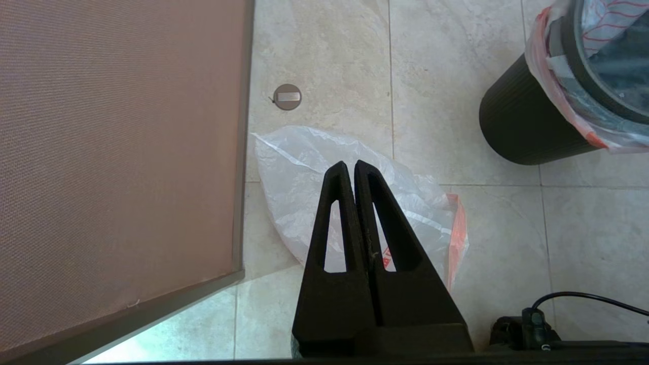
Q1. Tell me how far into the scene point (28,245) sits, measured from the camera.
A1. ~0.208 meters

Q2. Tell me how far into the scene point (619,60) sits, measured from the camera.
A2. ~0.552 meters

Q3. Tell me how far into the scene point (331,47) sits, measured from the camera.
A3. ~0.735 meters

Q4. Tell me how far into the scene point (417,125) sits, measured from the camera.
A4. ~0.705 meters

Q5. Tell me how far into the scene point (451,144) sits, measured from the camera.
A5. ~0.698 meters

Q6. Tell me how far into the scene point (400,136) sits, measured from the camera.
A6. ~0.698 meters

